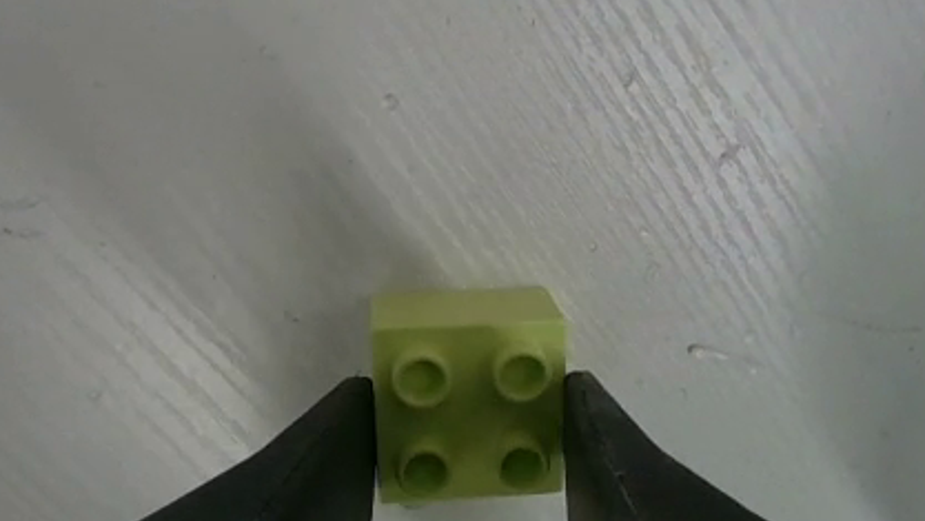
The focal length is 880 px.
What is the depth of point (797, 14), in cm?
15.2
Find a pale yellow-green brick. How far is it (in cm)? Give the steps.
Pixel: (466, 364)
Edge pixels: (466, 291), (477, 497)
Span in pixels = sqrt((477 - 466)^2 + (497 - 291)^2) = 206 px
Actual span: about 3.5 cm
Distance from the camera = focal length * actual span / span in pixels = 880 * 3.5 / 206 = 15.0 cm
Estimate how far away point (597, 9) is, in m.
0.147
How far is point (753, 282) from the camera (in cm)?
16.4
